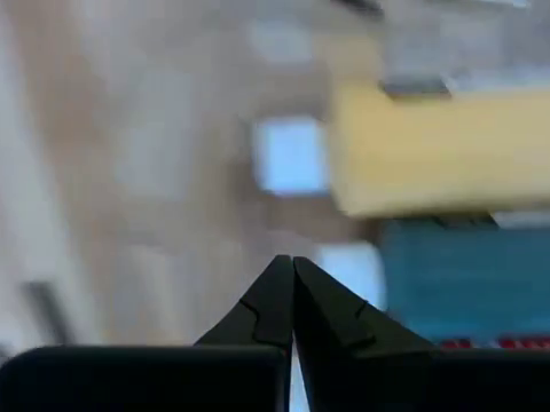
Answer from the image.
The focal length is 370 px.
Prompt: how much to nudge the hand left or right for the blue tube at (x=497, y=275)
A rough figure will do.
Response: Right 9 centimeters

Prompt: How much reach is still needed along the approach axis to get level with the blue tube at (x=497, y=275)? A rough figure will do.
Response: 4 centimeters

